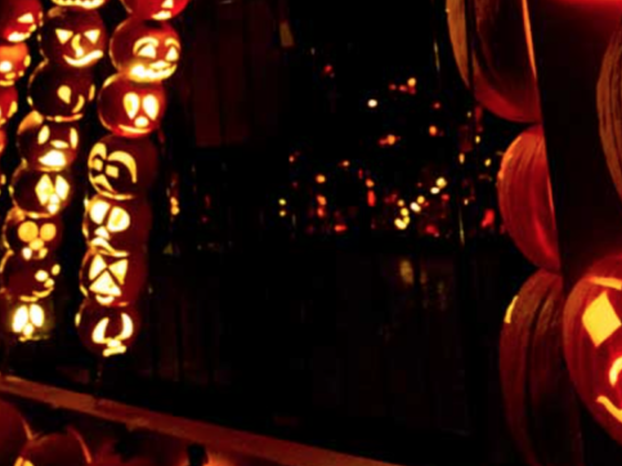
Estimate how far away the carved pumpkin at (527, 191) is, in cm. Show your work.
Endpoints: (529, 127), (548, 271)
True span ~ 36.4 cm
Apparent span = sqrt((548 - 529)**2 + (271 - 127)**2) = 145 px
Focal length ~ 940 px
Distance from the camera = focal length * true span / apparent span = 940 * 36.4 / 145 = 236.0 cm
